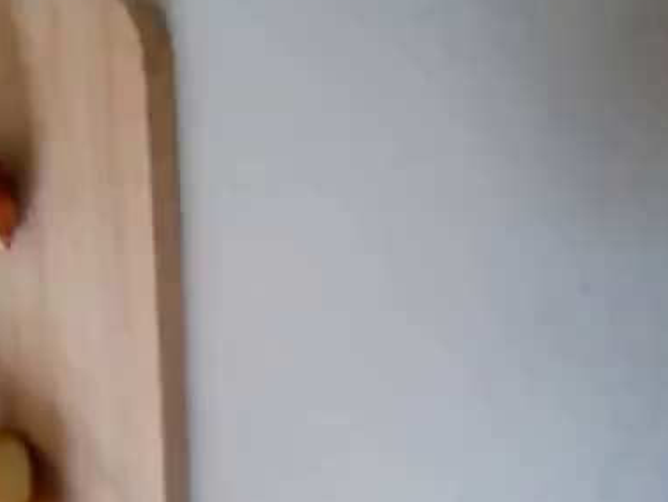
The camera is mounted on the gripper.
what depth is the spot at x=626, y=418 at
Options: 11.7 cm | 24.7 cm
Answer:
11.7 cm
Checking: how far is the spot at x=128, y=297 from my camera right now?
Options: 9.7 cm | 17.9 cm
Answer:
17.9 cm
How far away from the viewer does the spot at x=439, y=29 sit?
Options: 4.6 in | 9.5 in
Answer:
4.6 in
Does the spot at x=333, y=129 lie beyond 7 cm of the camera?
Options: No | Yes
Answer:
Yes
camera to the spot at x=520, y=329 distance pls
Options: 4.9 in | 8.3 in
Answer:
4.9 in
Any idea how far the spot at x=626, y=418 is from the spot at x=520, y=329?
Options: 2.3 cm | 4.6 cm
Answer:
2.3 cm
